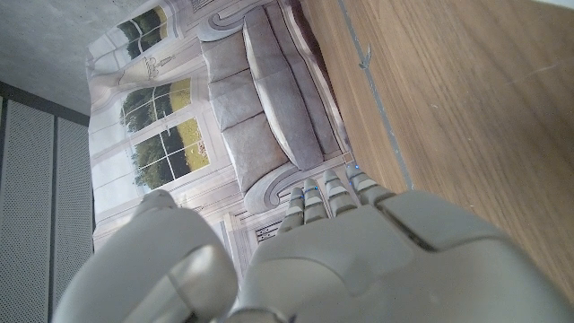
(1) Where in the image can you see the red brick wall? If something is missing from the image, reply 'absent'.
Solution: absent
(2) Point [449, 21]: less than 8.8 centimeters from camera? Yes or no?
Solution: No
